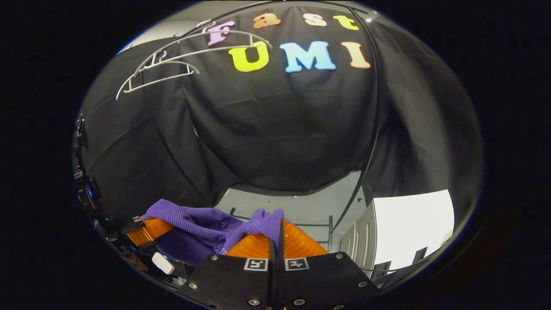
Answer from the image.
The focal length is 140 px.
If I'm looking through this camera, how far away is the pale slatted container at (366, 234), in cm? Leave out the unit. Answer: 37.4
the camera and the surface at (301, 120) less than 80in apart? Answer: Yes.
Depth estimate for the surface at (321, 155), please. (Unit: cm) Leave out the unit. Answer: 104.5
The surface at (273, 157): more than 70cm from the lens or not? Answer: Yes.
